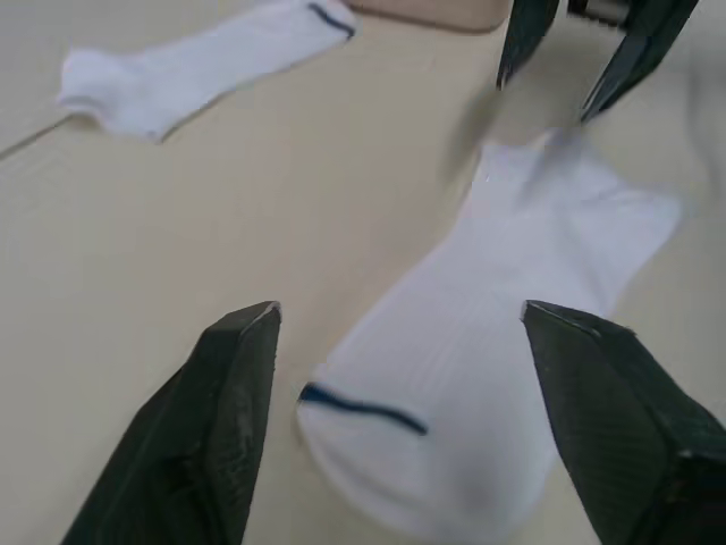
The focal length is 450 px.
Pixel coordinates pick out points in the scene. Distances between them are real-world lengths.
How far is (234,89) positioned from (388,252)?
171mm

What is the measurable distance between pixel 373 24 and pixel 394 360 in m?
0.298

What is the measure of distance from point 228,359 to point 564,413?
5.8 cm

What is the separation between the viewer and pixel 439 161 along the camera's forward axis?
9.40 inches

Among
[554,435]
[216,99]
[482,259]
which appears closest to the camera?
[554,435]

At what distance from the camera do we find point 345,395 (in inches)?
6.08

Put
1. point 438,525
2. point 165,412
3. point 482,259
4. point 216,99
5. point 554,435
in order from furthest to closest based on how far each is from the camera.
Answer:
point 216,99
point 482,259
point 438,525
point 554,435
point 165,412

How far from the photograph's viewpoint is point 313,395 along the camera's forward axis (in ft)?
0.509

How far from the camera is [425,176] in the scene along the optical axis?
232 mm

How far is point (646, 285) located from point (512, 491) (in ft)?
0.348

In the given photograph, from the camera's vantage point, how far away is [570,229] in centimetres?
20.2

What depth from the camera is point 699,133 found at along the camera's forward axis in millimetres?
252

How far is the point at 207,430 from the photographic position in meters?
0.057

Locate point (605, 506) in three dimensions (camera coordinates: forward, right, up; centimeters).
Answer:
(6.7, 3.6, -3.5)

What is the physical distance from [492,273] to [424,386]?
0.197 feet

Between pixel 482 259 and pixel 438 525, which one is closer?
pixel 438 525

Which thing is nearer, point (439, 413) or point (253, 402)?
point (253, 402)

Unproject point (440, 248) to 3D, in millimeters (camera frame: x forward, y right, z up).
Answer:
(199, 33, 10)

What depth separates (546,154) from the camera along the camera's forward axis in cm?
24.0

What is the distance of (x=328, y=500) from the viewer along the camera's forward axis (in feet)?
0.437

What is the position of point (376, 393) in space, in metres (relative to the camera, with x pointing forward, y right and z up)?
(0.154, 0.004, -0.042)

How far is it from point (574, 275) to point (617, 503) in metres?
0.135

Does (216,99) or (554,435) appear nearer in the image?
(554,435)
